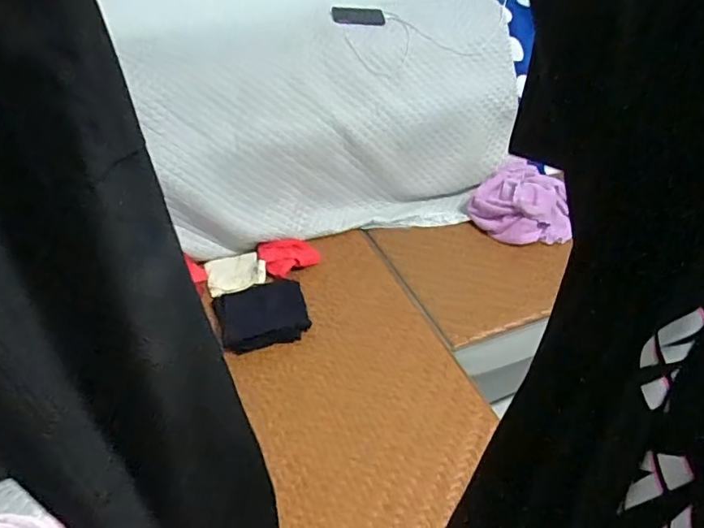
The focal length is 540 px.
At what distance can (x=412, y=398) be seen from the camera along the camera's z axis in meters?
1.18

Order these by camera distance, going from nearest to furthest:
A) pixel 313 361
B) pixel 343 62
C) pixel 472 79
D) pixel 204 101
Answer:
pixel 313 361 < pixel 204 101 < pixel 343 62 < pixel 472 79

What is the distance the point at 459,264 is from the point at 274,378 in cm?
63.9

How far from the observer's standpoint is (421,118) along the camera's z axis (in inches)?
66.30

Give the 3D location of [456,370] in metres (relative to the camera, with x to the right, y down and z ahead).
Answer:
(0.242, 0.246, 1.237)

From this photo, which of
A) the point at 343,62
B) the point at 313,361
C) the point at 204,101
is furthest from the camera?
the point at 343,62

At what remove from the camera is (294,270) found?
1545mm

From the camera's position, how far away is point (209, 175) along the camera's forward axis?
1.49m

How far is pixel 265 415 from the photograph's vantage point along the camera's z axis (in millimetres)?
1151

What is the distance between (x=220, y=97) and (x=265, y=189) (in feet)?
0.94

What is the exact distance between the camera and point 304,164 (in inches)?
62.65

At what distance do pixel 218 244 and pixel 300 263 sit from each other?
249 mm

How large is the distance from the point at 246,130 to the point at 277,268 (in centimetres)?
39.0

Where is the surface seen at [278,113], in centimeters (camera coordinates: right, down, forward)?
(-20.4, -41.7, 150.1)

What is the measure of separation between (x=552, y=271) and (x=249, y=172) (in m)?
0.89

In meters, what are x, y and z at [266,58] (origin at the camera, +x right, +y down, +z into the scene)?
(-0.224, -0.538, 1.425)

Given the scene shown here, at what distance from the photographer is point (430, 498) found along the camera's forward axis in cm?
99.0

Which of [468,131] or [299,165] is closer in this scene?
[299,165]

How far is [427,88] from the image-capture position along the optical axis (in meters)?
1.68

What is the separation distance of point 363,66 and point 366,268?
59.1 centimetres

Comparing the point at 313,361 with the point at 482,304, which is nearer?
the point at 313,361

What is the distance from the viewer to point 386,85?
161.5cm
